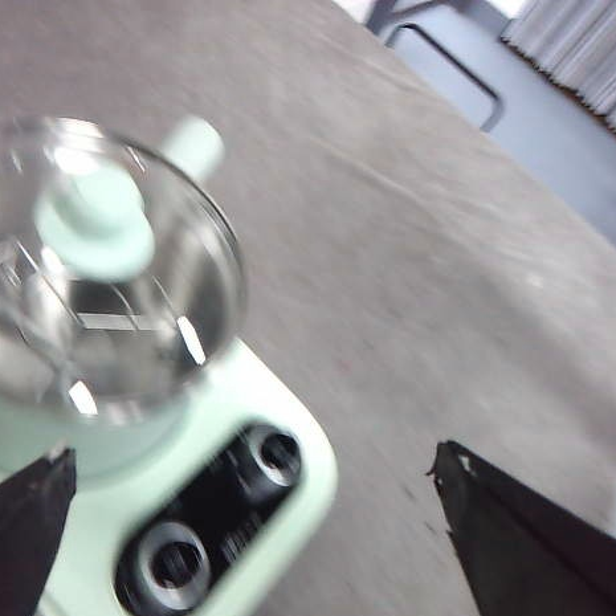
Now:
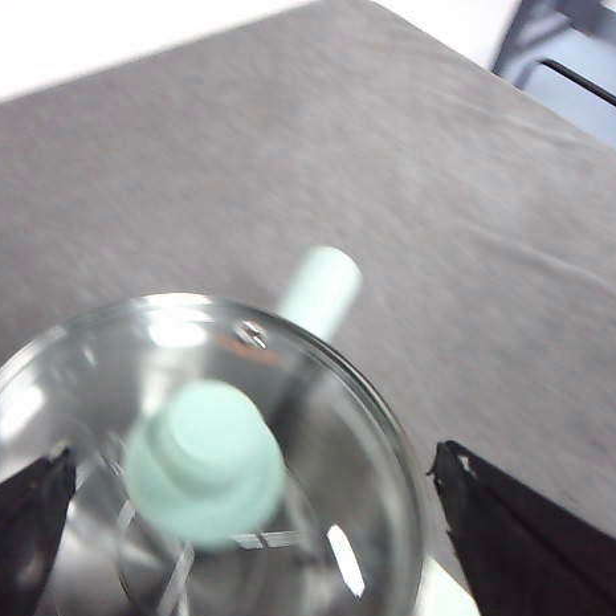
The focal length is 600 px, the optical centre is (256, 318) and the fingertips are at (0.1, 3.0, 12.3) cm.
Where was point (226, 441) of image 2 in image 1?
[115, 203]
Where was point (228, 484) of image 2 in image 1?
[112, 231]
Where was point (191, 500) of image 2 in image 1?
[84, 240]
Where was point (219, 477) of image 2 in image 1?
[107, 223]
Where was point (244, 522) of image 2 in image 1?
[119, 263]
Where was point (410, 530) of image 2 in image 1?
[237, 302]
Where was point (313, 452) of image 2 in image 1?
[178, 272]
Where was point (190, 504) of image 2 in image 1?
[83, 242]
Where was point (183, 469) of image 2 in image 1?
[83, 214]
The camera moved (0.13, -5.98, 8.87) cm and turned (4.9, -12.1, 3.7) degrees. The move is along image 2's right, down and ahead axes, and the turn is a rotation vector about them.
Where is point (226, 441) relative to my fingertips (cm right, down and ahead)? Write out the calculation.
Match in image 1: (115, 203)
Lens distortion: small
With the camera's turn undone = (115, 203) rotated by (-4.9, 12.1, -3.7) degrees = (240, 263)
Disparity in y = 263 - 441 = -178 px
Pixels from centre = 263 - 318 = -55 px
Depth = (focal length * move down - pixels from centre * move ahead) / disparity = (600 * (-5.98) - (-55) * 8.87) / (-178) = (-3588 - (-487.85)) / (-178) = -3100.15 / (-178) = 17.4 cm
Right of the camera = (x - centre x) * depth / focal length = (226 - 256) * 17.4 / 600 = -0.9 cm
Down from the camera = (y - centre y) * depth / focal length = (441 - 318) * 17.4 / 600 = 3.6 cm
From the fingertips = (right, down, depth) - fingertips = (-0.9, 3.6, 17.4) - (0.1, 3.0, 12.3) = (-1.0, 0.6, 5.1) cm
If I closed now, would that point be between the fingertips? no
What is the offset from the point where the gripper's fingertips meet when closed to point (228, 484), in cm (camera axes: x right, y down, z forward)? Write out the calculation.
Match in image 1: (112, 231)
Lens distortion: small
With the camera's turn undone = (112, 231) rotated by (-4.9, 12.1, -3.7) degrees = (239, 290)
Disparity in y = 290 - 484 = -194 px
Pixels from centre = 290 - 318 = -28 px
Depth = (focal length * move down - pixels from centre * move ahead) / disparity = (600 * (-5.98) - (-28) * 8.87) / (-194) = (-3588 - (-248.36)) / (-194) = -3339.64 / (-194) = 17.2 cm
Right of the camera = (x - centre x) * depth / focal length = (228 - 256) * 17.2 / 600 = -0.8 cm
Down from the camera = (y - centre y) * depth / focal length = (484 - 318) * 17.2 / 600 = 4.8 cm
From the fingertips = (right, down, depth) - fingertips = (-0.8, 4.8, 17.2) - (0.1, 3.0, 12.3) = (-0.9, 1.8, 4.9) cm
If I closed now, would that point be between the fingertips? no
